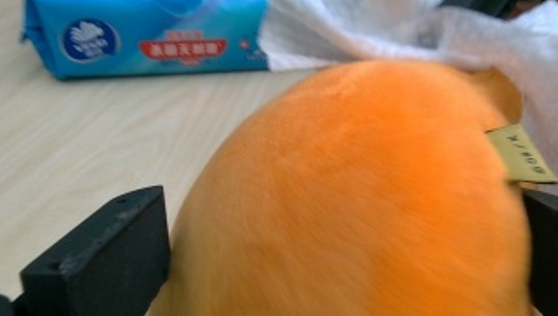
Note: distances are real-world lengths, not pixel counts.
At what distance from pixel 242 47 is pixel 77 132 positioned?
0.130 m

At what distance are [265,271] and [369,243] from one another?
0.070 ft

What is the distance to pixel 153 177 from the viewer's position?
22.0 centimetres

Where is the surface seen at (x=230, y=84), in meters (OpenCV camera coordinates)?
(-0.037, -0.057, 0.298)

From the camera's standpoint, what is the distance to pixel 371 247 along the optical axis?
0.069 metres

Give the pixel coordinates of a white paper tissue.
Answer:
(492, 40)

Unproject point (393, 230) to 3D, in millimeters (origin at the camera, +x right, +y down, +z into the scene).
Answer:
(22, 14, 69)

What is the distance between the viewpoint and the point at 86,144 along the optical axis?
23.6 centimetres

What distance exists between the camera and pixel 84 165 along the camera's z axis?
224 mm

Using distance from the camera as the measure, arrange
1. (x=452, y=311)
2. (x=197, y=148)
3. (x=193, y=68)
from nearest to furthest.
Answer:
(x=452, y=311), (x=197, y=148), (x=193, y=68)

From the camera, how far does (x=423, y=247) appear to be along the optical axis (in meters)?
0.067

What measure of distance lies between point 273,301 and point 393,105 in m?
0.050

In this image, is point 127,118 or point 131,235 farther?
point 127,118

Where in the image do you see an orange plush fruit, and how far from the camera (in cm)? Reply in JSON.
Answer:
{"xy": [352, 249], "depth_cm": 7.0}

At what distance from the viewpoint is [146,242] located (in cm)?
8.3

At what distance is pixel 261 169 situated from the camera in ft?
0.286

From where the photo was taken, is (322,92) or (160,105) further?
(160,105)

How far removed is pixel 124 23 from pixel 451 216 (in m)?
0.258

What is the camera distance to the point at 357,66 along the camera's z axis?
0.318ft
